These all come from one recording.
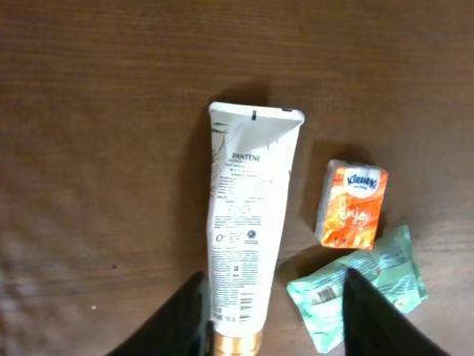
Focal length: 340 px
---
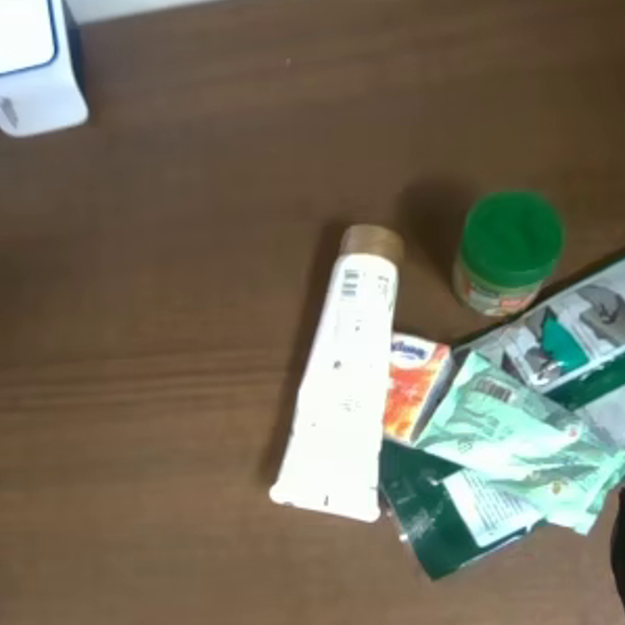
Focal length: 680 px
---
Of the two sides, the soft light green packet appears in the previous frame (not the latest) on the right.
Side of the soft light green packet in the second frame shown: right.
